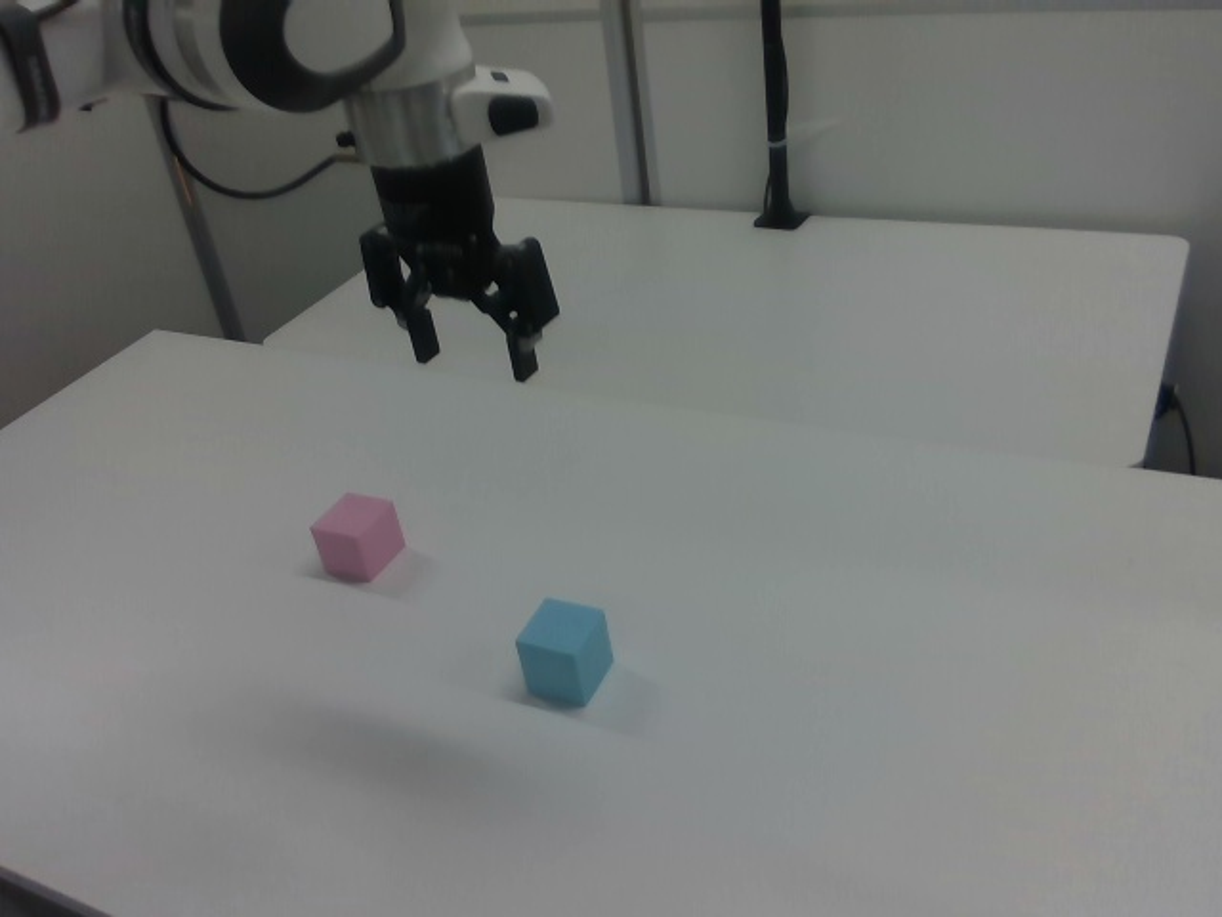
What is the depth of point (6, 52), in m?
0.621
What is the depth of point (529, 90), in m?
0.737
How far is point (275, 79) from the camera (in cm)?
62.7
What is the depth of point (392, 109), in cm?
71.0
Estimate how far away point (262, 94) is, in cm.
63.4
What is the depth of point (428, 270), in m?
0.806
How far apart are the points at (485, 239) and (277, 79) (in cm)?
19.0
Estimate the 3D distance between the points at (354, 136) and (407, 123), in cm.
4.7
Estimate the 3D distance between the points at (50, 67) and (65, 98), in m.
0.018
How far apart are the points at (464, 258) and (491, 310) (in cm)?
3.9
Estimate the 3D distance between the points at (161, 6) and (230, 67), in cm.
6.4
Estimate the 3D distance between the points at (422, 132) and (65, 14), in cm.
20.6
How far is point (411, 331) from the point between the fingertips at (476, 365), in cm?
5.4
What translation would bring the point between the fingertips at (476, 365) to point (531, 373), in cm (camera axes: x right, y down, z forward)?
4.3, 0.8, -3.4
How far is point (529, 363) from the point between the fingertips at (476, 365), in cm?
5.8
